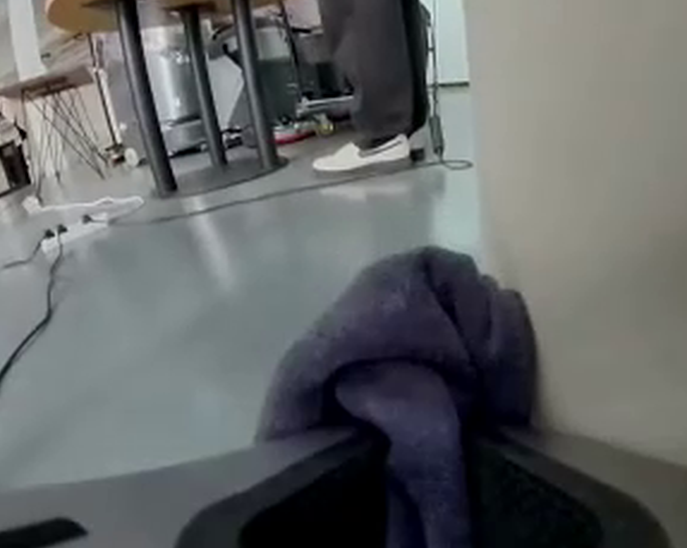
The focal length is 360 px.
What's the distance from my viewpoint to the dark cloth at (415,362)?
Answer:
Roughly 99 millimetres
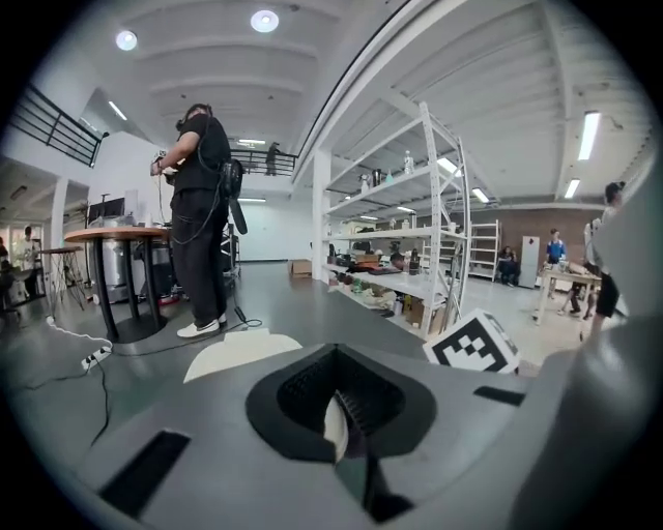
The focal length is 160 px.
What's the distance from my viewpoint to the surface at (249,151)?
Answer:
Roughly 3893 millimetres
